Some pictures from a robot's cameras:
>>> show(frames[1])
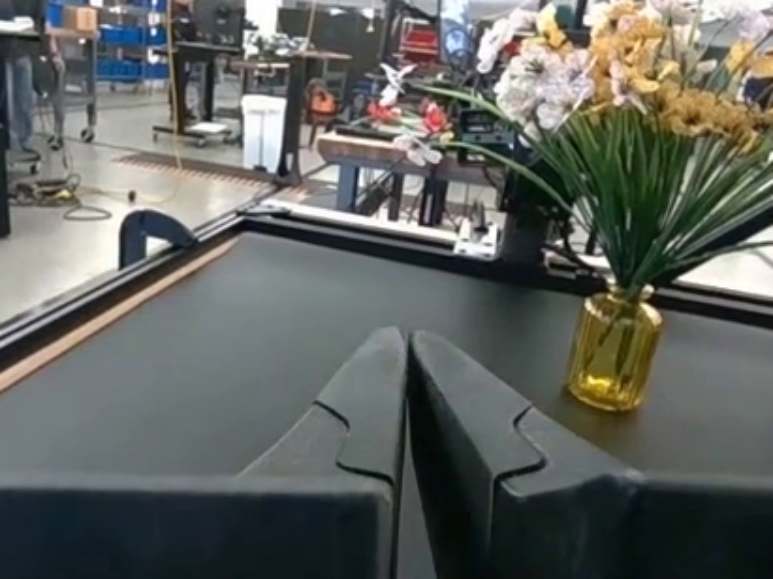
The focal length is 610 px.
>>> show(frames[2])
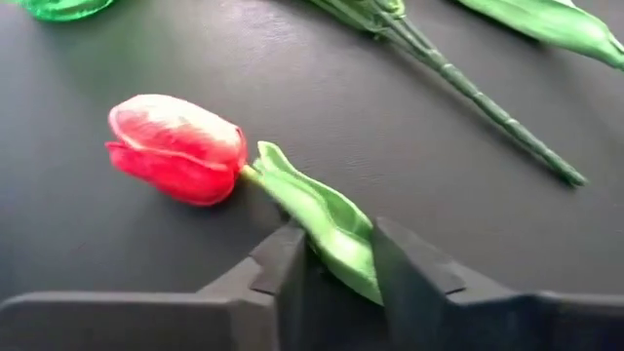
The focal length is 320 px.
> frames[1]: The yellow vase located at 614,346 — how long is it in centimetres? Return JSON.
{"estimate_cm": 9.5}
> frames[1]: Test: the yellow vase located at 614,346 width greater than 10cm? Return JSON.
{"estimate": false}
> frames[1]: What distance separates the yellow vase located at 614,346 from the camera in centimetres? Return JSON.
{"estimate_cm": 47.2}
